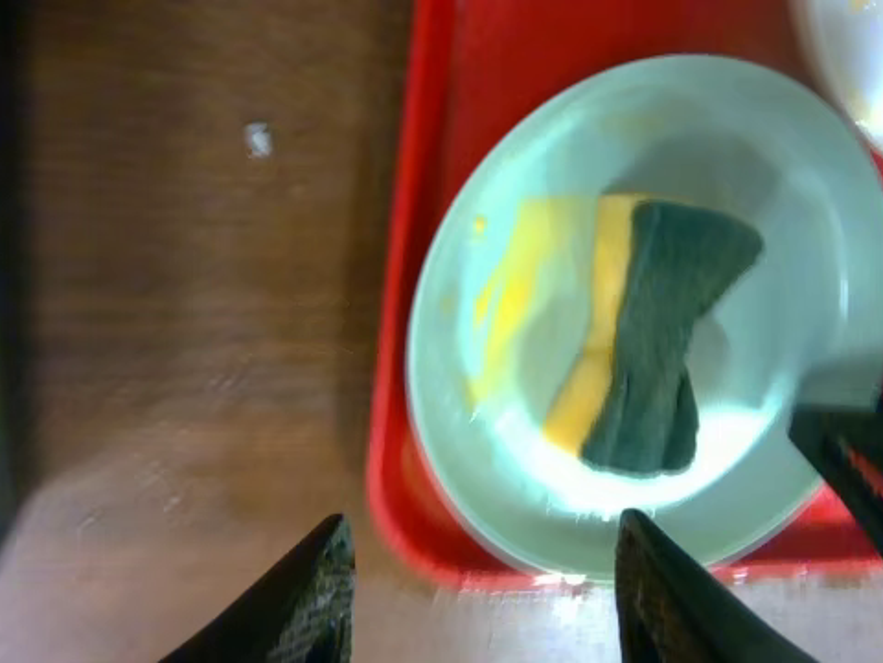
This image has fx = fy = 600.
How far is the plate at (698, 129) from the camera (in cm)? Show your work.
Physical span ≈ 19.1 cm
Opposite edges: (501, 554), (799, 87)
Span in the image = √((799 - 501)² + (554 - 87)²) = 554 px
Distance from the camera = focal length × physical span / span in the image = 600 × 19.1 / 554 = 20.7 cm
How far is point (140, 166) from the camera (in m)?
0.17
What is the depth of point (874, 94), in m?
0.22
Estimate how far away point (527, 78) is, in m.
0.19
